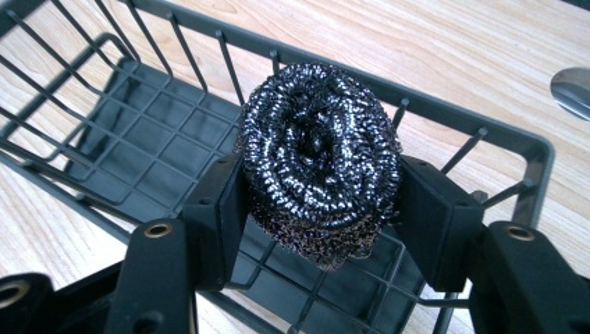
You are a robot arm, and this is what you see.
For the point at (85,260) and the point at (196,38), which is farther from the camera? the point at (196,38)
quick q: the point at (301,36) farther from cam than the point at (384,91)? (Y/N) Y
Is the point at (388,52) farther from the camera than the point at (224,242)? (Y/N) Y
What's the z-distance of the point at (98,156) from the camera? 19.6cm
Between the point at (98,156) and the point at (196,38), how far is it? 13.3cm
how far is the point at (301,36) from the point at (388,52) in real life 7.5cm
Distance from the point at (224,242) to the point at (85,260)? 17.1cm
